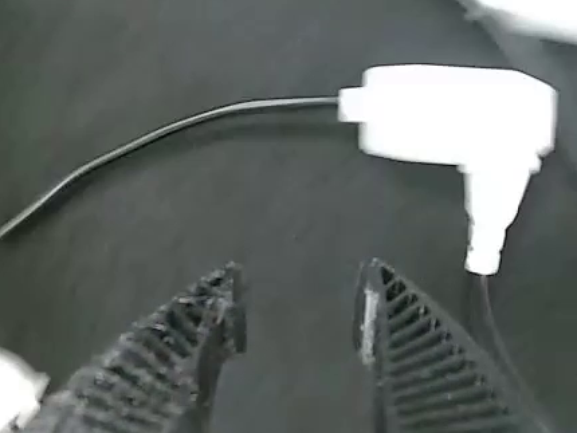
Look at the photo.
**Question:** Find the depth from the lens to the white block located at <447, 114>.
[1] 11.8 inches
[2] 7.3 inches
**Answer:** 2

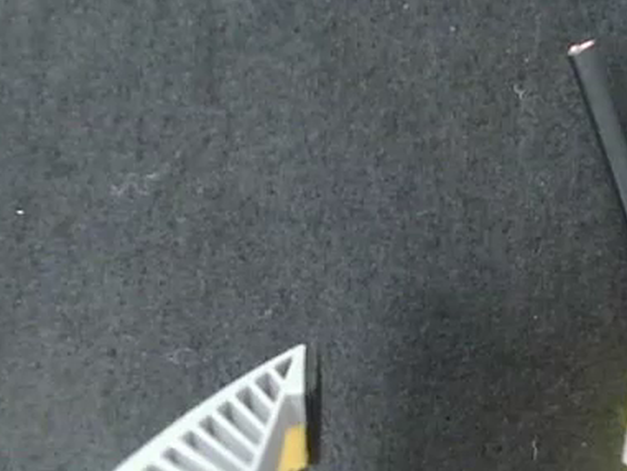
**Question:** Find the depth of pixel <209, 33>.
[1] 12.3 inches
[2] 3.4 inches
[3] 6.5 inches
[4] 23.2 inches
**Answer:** 3

